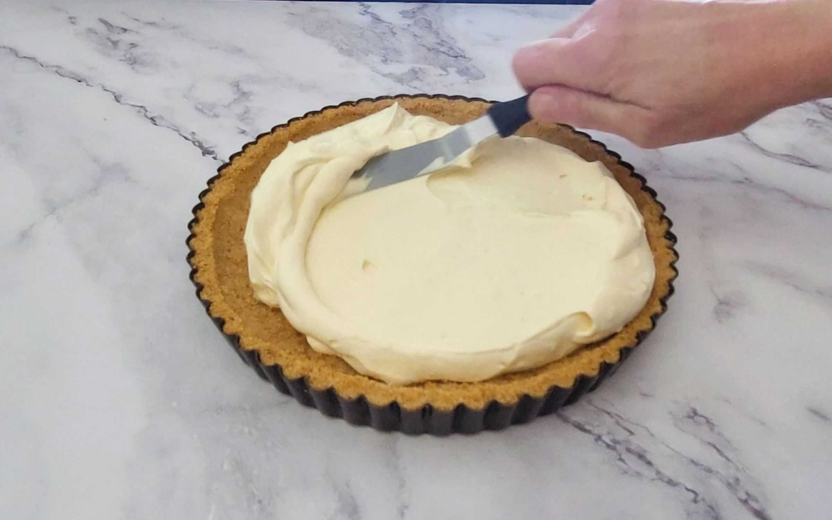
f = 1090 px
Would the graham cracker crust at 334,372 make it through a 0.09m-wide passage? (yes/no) no
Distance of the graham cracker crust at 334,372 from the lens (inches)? 20.6in
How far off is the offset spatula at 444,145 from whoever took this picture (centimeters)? 59.9cm
